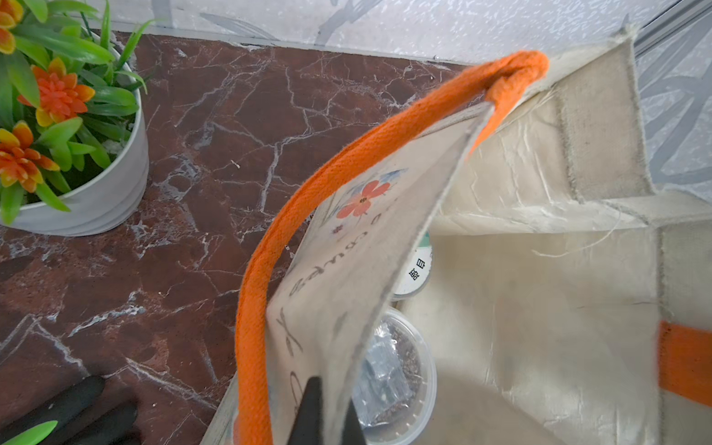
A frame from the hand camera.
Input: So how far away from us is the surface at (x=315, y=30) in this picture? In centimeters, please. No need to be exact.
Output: 43 centimeters
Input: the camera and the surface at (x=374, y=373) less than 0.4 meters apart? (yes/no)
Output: Yes
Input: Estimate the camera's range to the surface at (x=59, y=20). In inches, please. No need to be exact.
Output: 5 inches
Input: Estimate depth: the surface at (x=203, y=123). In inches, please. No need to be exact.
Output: 13 inches
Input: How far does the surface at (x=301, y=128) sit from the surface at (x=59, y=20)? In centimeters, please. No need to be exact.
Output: 26 centimeters
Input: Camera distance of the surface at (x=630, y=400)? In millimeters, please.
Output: 215 millimeters
